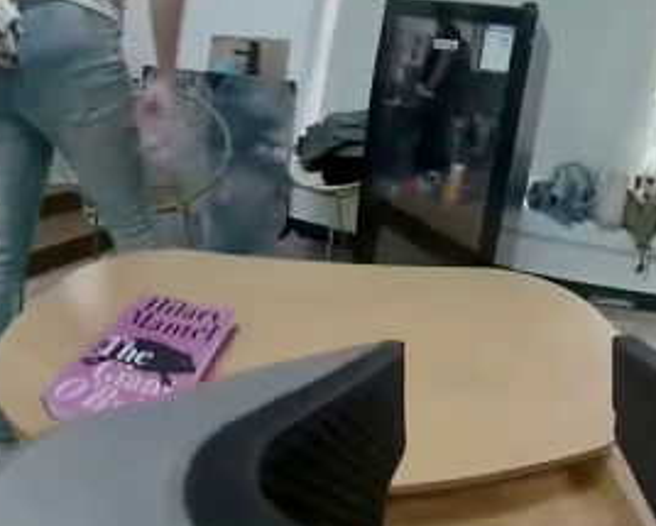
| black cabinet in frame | yes |
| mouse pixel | no mouse in view |
